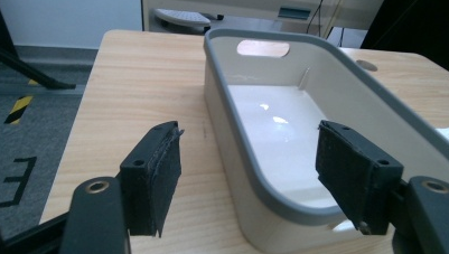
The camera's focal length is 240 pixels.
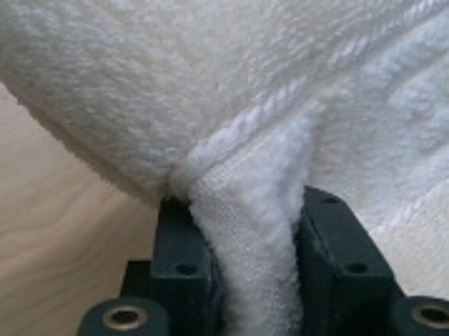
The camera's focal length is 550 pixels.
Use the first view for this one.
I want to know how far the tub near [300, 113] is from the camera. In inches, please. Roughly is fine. 14
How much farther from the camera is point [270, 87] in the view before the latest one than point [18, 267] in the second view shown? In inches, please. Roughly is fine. 6
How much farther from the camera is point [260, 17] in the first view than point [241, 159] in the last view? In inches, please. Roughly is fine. 54
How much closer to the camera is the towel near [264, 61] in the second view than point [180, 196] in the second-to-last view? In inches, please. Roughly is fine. 6
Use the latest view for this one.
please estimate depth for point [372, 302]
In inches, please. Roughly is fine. 3
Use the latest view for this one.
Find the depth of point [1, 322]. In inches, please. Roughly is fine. 9
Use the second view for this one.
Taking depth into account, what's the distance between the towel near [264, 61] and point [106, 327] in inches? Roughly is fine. 2
